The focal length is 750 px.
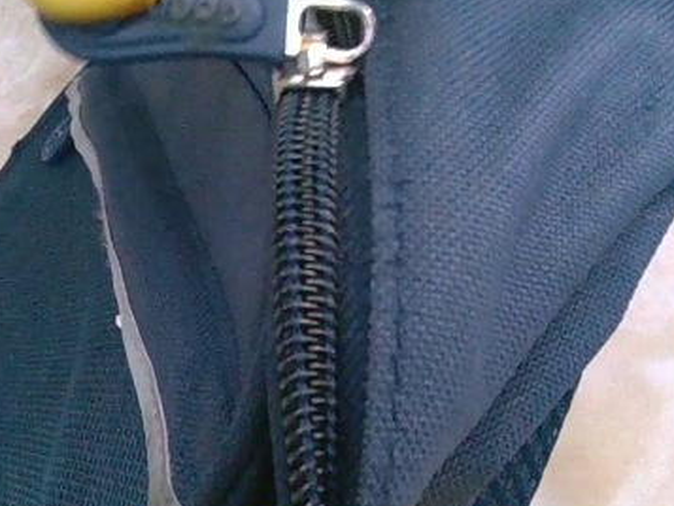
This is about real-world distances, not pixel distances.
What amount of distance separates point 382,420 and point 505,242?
2.8 centimetres

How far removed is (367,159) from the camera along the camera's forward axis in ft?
0.28

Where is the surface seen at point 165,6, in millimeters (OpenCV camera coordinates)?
(-20, -29, 89)

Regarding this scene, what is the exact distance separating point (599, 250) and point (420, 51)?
3.7 centimetres

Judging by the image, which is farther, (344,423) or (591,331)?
(591,331)

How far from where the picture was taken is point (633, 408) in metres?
0.20

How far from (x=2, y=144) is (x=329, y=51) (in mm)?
420

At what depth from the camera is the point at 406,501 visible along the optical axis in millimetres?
73

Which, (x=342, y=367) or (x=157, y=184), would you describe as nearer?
(x=342, y=367)

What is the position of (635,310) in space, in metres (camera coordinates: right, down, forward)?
(0.087, 0.017, 0.218)

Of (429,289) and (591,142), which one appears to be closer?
(429,289)

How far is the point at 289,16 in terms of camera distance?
0.09 meters

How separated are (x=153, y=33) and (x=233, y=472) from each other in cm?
5.6

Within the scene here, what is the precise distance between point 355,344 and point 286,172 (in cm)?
2.1

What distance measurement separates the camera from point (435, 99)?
0.295 ft

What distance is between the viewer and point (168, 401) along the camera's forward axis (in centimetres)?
12.4

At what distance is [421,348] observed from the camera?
7.7 cm

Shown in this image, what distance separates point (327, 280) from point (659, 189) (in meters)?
0.06

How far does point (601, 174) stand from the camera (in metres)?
0.10

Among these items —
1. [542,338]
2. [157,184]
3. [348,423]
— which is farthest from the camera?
[157,184]

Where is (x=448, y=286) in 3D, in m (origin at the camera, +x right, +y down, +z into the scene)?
(0.012, 0.004, 0.080)

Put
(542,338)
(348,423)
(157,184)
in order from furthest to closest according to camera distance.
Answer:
(157,184)
(542,338)
(348,423)

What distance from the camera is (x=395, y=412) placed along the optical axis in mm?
73
